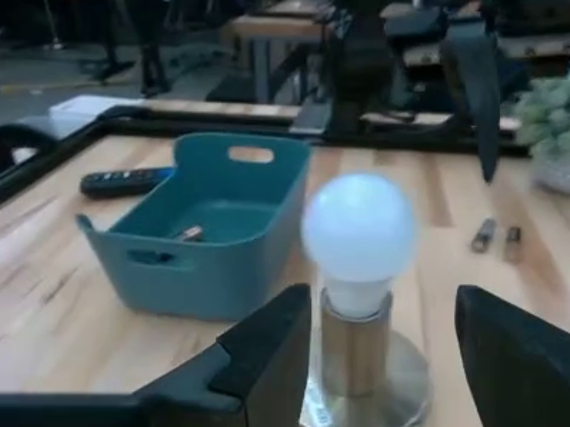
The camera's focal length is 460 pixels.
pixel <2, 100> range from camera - 369.5 cm
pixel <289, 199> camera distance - 36.2 cm
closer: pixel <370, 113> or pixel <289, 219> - pixel <289, 219>
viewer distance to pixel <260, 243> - 32.0 cm
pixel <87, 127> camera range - 71.2 cm
